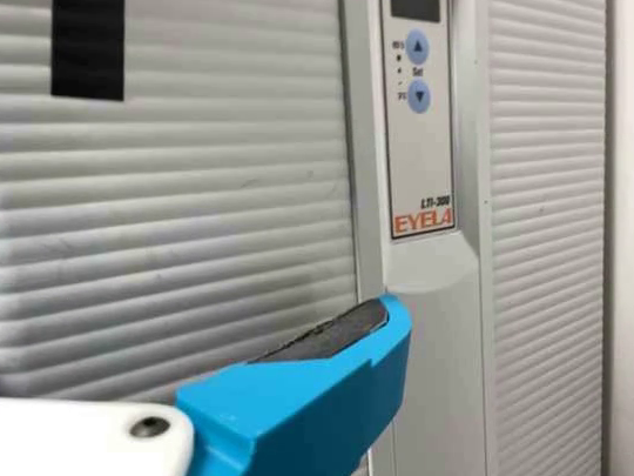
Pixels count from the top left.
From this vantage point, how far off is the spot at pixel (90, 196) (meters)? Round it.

0.15 m.

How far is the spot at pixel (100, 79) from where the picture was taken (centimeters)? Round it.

15 cm.

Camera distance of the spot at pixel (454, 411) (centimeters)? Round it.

24 cm.

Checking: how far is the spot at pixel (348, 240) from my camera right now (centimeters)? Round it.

20 cm.

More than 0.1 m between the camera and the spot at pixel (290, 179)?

Yep.

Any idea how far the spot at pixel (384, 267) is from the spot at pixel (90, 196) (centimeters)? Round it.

11 cm.

